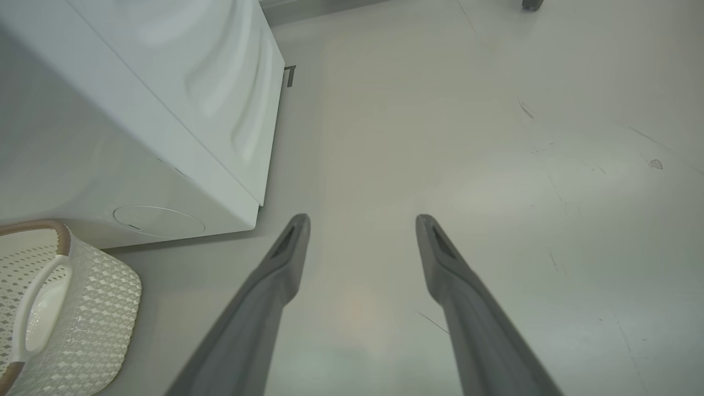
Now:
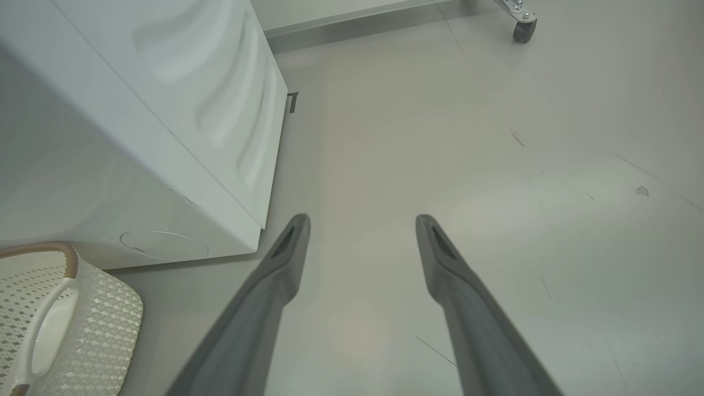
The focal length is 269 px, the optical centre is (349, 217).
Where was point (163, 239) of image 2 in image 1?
[158, 215]
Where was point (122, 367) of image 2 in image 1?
[121, 345]
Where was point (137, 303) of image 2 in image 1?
[135, 282]
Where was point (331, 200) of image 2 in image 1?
[332, 176]
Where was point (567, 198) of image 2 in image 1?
[577, 172]
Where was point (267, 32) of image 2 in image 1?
[263, 2]
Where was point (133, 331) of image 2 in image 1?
[131, 309]
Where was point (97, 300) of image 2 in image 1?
[92, 278]
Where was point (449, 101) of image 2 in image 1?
[455, 72]
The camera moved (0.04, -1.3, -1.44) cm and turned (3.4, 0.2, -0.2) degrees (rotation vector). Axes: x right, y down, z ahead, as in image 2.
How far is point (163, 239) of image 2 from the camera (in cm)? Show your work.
Match in image 1: (158, 215)
Lens distortion: small
Without the rotation = (158, 215) rotated by (-3.4, -0.2, 0.2) degrees = (156, 230)
Shift in y = 230 − 239 = -9 px, too small to triangulate
Depth ≈ 38.3 cm
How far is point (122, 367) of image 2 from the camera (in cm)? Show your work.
Match in image 1: (121, 345)
Lens distortion: too large to triangulate
Depth ≈ 38.5 cm
